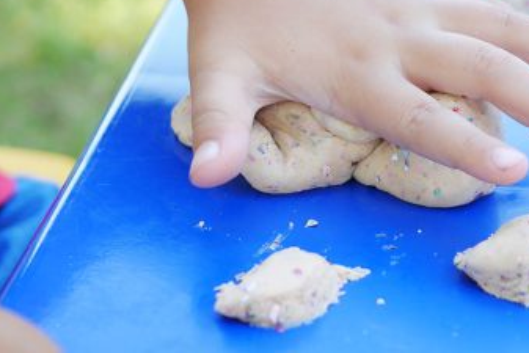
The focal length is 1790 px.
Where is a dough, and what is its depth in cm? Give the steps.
Position in the image: (347, 154)
Edges: (175, 132), (492, 185)
Span in the image = √((492 - 175)² + (185 - 132)²) = 321 px
Real span ≈ 8.5 cm
Distance = focal length × real span / span in the image = 1790 × 8.5 / 321 = 47.4 cm
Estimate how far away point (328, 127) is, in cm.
47.6
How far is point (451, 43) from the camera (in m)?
0.474
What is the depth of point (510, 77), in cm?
46.3
